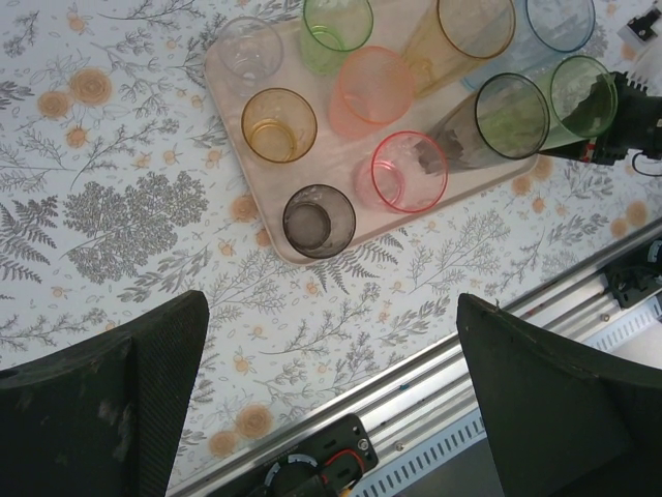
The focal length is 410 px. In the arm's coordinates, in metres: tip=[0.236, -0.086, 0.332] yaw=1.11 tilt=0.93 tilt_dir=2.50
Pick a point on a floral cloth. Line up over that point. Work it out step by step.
Floral cloth: at (127, 206)
Where the gripper would land: (267, 277)
Offset right in the image ≈ -0.150 m
Offset up in the image ≈ 0.076 m
Image right, in the arm's axes = (cos(yaw), sin(yaw)) = (cos(1.11), sin(1.11)) = (0.445, 0.896)
Image up, in the arm's axes = (-sin(yaw), cos(yaw)) = (-0.896, 0.445)
Move = offset right × image right + offset up × image up = -0.150 × (0.445, 0.896) + 0.076 × (-0.896, 0.445) = (-0.135, -0.101) m
Goal = tip + move = (0.236, -0.086) + (-0.135, -0.101) = (0.101, -0.187) m
Length of the move = √((-0.135)² + (-0.101)²) = 0.169 m
Lined up before moving (within 0.02 m)? 0.169 ≥ 0.02, so no
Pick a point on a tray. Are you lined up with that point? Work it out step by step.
Tray: at (329, 165)
Where the gripper would land: (267, 277)
Offset right in the image ≈ 0.072 m
Offset up in the image ≈ 0.132 m
Image right, in the arm's axes = (cos(yaw), sin(yaw)) = (cos(1.11), sin(1.11)) = (0.445, 0.896)
Image up, in the arm's axes = (-sin(yaw), cos(yaw)) = (-0.896, 0.445)
Move = offset right × image right + offset up × image up = 0.072 × (0.445, 0.896) + 0.132 × (-0.896, 0.445) = (-0.086, 0.123) m
Goal = tip + move = (0.236, -0.086) + (-0.086, 0.123) = (0.150, 0.037) m
Length of the move = √((-0.086)² + 0.123²) = 0.150 m
Lined up (within 0.02 m)? 0.150 ≥ 0.02, so no
